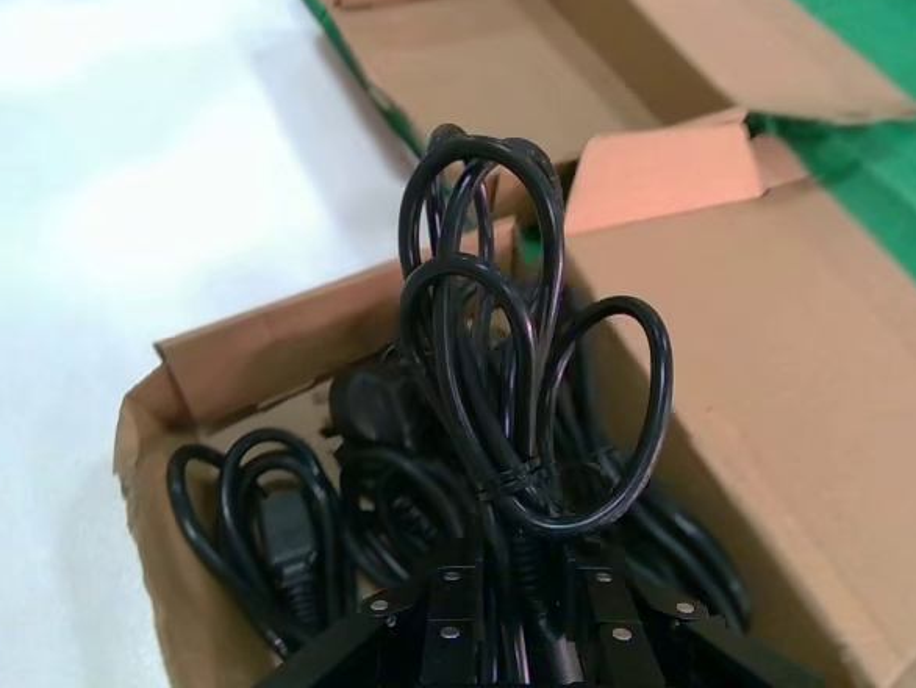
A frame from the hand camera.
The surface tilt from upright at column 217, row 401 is 13 deg.
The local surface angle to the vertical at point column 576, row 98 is 87 deg.
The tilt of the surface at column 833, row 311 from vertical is 83 deg.
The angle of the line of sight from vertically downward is 29 deg.
